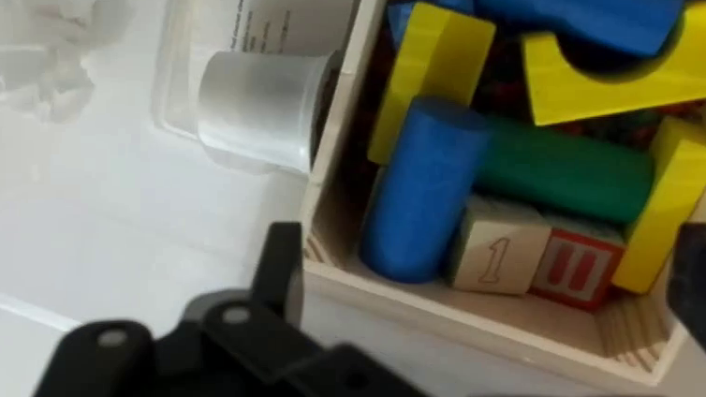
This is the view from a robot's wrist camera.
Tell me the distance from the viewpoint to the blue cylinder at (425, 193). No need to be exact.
9 inches

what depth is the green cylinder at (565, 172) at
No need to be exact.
10 inches

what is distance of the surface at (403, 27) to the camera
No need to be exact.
9 inches

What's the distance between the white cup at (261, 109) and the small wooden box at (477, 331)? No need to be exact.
4 inches

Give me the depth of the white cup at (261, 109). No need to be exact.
10 inches

